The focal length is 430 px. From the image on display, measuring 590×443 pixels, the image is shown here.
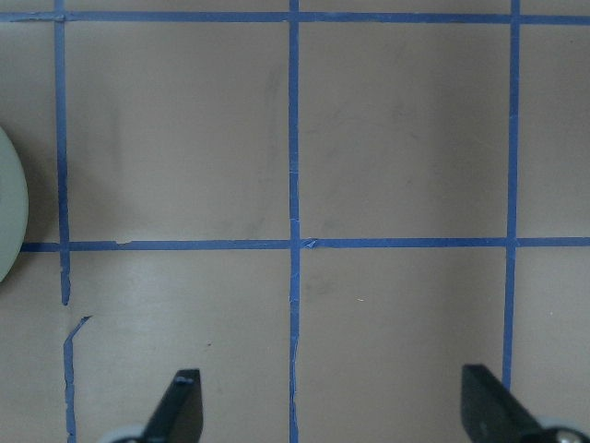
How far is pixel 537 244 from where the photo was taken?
46.8cm

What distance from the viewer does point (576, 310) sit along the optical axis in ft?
1.56

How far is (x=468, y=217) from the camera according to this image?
46.4cm

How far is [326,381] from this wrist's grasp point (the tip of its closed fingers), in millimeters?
332

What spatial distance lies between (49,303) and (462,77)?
19.64 inches

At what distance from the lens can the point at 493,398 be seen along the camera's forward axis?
122 mm

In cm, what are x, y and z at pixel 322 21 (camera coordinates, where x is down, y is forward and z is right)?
(-20.9, 44.3, 2.7)

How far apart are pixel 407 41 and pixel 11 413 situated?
582 millimetres

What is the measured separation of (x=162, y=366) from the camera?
46.3cm

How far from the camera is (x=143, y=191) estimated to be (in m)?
0.45

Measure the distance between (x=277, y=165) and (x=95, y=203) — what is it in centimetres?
19.4

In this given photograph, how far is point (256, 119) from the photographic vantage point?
0.45m

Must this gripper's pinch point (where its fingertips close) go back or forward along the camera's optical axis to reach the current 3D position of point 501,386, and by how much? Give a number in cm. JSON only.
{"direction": "back", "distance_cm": 3.3}

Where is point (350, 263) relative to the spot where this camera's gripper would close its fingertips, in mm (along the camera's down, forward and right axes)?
(-14, 302, 47)

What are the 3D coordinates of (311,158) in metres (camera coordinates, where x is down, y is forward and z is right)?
(-0.068, 0.452, 0.016)

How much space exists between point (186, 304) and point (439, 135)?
1.065 feet

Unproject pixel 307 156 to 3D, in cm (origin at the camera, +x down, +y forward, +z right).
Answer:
(-7.0, 45.2, 1.2)

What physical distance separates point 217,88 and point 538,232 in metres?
0.38

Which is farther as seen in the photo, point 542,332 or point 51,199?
point 542,332

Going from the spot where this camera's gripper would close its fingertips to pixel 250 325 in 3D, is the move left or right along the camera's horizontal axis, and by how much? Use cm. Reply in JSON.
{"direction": "left", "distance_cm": 6.2}

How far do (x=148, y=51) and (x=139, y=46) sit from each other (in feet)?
0.03

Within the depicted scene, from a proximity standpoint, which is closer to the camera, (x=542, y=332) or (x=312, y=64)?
(x=312, y=64)

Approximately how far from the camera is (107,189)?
1.467ft

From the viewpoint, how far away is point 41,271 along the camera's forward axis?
1.478 feet
